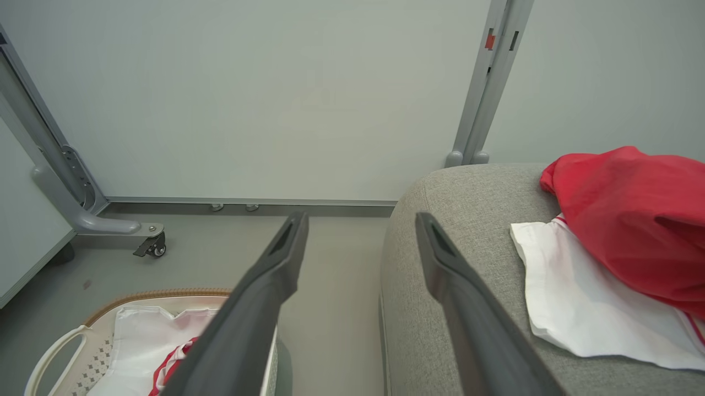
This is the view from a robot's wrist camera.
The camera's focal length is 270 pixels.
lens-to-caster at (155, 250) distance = 64.1 cm
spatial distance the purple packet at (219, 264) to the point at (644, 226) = no purple packet visible
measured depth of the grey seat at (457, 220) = 30.5 cm
